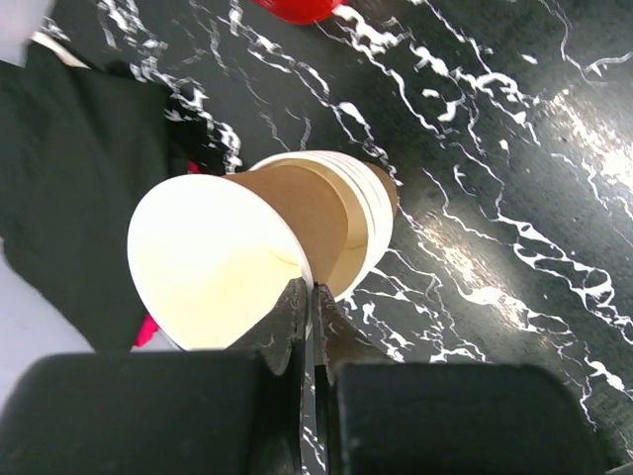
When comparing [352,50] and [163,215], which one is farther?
[352,50]

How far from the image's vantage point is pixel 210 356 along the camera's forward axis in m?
0.034

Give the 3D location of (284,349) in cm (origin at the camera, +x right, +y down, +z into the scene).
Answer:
(-0.7, 2.3, 8.1)

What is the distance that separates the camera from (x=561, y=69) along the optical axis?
264 millimetres

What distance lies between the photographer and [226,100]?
1.205 ft

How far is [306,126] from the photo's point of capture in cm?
34.3

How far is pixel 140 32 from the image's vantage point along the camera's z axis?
385 mm

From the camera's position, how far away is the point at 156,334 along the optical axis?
0.477 m

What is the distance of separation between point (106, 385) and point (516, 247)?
32.1 centimetres

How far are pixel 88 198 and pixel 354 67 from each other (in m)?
0.286

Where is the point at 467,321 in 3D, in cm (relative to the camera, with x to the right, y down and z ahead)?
(12.8, 6.9, 33.0)

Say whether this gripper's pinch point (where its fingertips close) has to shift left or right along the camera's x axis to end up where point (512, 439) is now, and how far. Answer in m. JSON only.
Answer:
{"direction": "right", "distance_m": 0.017}

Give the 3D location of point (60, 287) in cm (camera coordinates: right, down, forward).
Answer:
(-29.6, 5.4, 44.0)

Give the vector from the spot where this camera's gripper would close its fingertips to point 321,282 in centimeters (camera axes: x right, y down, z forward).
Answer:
(0.3, -0.3, -0.1)

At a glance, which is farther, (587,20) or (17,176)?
(17,176)

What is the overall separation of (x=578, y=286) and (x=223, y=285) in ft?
0.871

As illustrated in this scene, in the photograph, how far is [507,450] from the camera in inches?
1.17

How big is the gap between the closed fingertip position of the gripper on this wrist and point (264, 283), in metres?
0.064

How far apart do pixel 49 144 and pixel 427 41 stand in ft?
1.231

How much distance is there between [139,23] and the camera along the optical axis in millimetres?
383

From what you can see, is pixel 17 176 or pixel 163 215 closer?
pixel 163 215

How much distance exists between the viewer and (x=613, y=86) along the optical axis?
255 millimetres

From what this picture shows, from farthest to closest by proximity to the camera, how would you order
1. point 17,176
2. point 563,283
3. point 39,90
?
point 17,176, point 39,90, point 563,283

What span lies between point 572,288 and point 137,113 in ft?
1.297

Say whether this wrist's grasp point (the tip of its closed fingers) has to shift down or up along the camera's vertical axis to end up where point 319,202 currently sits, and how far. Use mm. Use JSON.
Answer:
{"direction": "up", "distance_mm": 37}

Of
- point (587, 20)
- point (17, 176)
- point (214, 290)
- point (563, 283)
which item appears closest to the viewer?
point (214, 290)

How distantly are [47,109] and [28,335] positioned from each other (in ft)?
0.824
